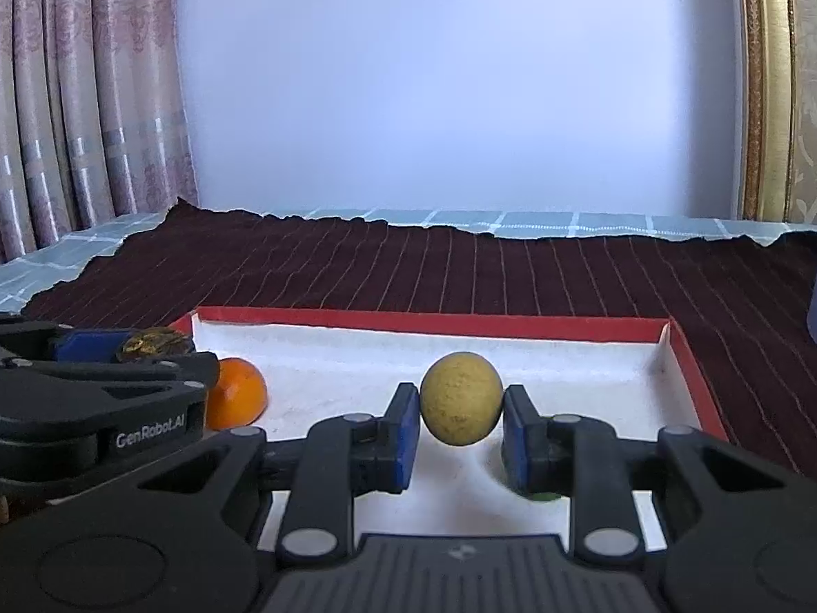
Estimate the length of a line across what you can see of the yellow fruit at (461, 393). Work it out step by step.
Real size ≈ 2.6 cm
Endpoints: (461, 352), (461, 446)
Size in the image = 446 − 352 = 94 px
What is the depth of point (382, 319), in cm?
30.8
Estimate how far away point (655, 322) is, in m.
0.278
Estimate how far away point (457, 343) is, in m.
0.301
